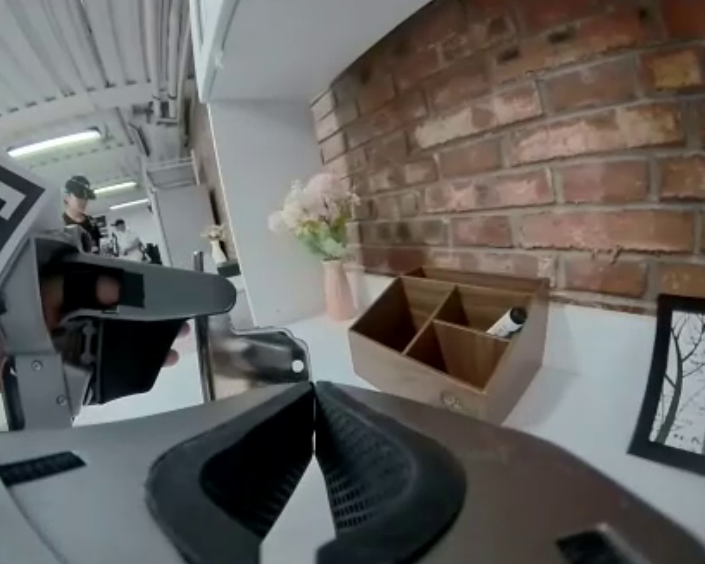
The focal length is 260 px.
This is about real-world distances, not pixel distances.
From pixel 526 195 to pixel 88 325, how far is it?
48.7cm

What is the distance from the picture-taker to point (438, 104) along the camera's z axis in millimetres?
379

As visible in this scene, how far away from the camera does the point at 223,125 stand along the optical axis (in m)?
0.430

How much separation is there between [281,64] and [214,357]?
0.478 meters

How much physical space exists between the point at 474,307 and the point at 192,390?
1.402 feet

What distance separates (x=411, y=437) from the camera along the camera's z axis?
0.236ft

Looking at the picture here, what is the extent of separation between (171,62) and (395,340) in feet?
8.883

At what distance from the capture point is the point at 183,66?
1496mm

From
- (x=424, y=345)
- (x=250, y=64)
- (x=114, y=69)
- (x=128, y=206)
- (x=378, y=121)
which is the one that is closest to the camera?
(x=424, y=345)

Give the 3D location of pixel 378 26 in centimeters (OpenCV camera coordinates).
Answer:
(5.5, -39.4, 30.0)

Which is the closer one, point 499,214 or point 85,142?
point 499,214

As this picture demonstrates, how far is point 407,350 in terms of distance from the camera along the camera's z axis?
277 mm

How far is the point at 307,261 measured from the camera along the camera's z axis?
0.586m

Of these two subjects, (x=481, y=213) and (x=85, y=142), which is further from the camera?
(x=85, y=142)

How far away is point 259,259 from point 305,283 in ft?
0.407

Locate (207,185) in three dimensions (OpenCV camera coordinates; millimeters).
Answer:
(-1422, -948, 2215)

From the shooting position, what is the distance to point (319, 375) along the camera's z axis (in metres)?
0.379

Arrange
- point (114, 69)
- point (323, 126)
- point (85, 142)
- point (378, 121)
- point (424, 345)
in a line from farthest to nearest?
1. point (85, 142)
2. point (114, 69)
3. point (323, 126)
4. point (378, 121)
5. point (424, 345)

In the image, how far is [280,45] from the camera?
301 millimetres

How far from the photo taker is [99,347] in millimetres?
116

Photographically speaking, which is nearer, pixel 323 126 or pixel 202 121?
pixel 323 126

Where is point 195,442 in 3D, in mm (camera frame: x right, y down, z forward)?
(-41, 45, 58)

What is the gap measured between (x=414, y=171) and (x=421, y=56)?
212 millimetres
